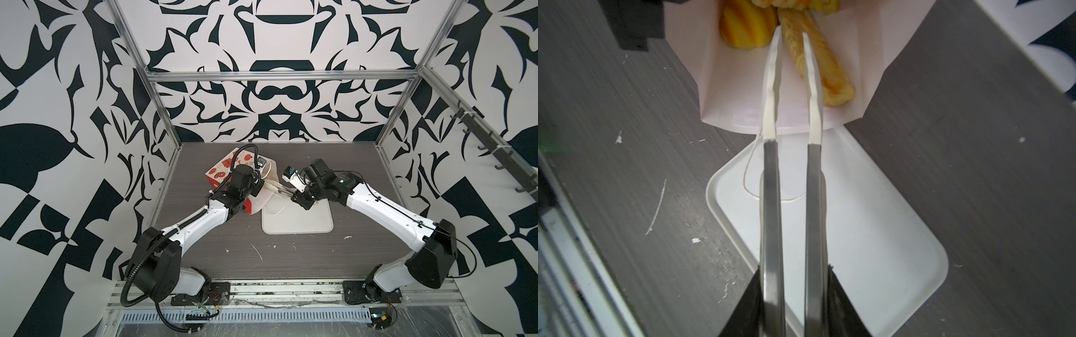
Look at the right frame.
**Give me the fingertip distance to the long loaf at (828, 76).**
The fingertips are 20.8 centimeters from the long loaf at (828, 76).

